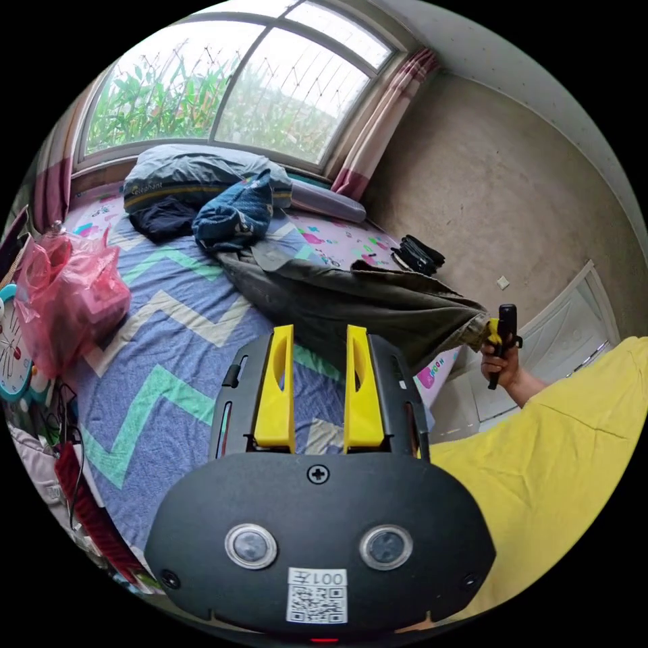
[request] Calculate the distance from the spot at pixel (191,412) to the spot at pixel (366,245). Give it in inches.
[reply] 64.1
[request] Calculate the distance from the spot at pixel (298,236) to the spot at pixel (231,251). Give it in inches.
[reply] 18.6
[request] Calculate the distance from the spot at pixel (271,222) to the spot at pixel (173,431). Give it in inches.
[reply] 42.4
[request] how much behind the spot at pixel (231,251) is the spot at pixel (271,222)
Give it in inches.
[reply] 13.6
